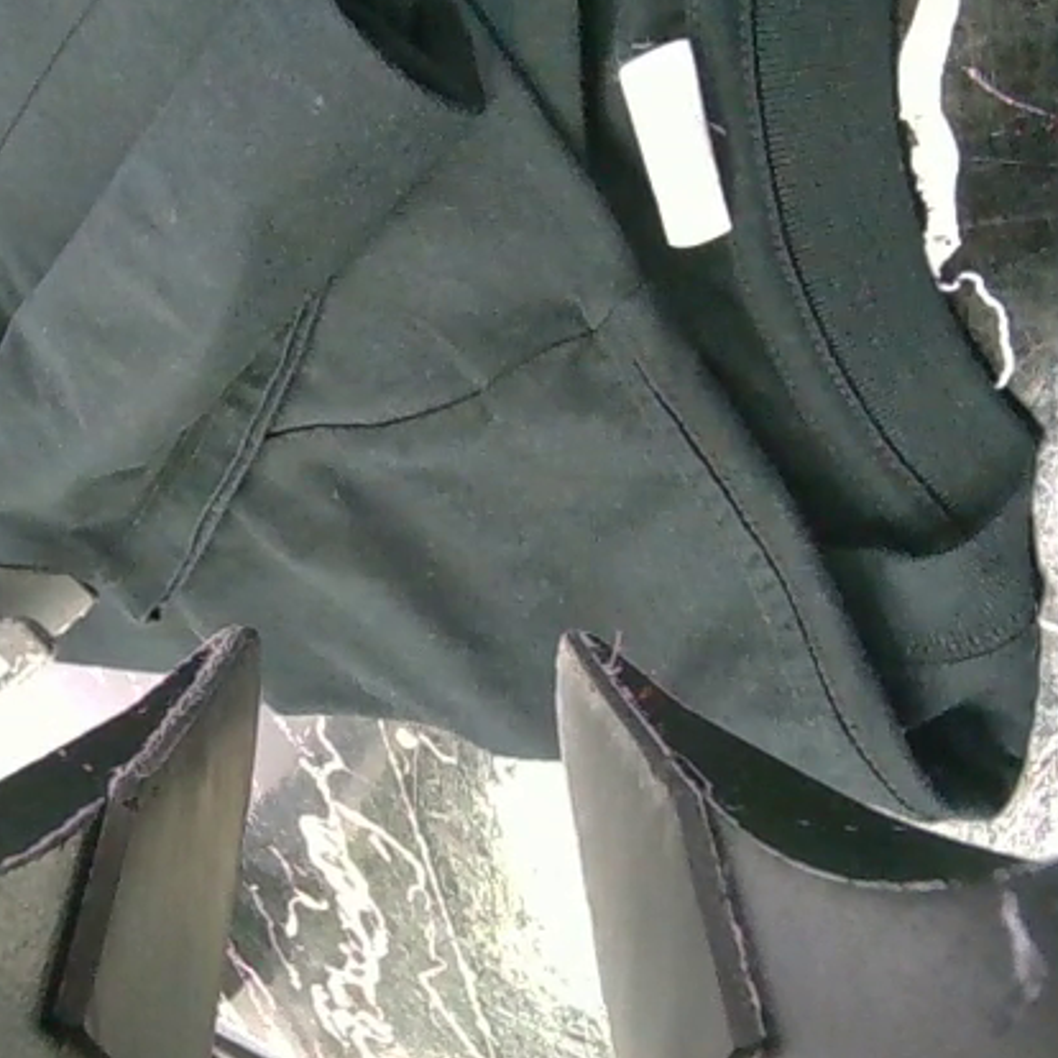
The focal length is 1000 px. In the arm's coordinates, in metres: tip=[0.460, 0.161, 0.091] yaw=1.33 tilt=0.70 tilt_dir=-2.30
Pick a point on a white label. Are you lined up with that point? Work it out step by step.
White label: pixel (675, 141)
Spot straight below the gripper: (627, 458)
Offset right in the picture ≈ 0.003 m
Offset up in the picture ≈ 0.060 m
Picture right, in the arm's axes = (cos(yaw), sin(yaw)) = (cos(1.33), sin(1.33)) = (0.238, 0.971)
Picture up, in the arm's axes = (-sin(yaw), cos(yaw)) = (-0.971, 0.238)
Move = offset right * picture right + offset up * picture up = 0.003 * (0.238, 0.971) + 0.060 * (-0.971, 0.238) = (-0.058, 0.017) m
New position = tip + move = (0.460, 0.161) + (-0.058, 0.017) = (0.402, 0.178) m
Length of the move = sqrt((-0.058)^2 + 0.017^2) = 0.060 m
Lined up (within 0.02 m)? 0.060 >= 0.02, so no
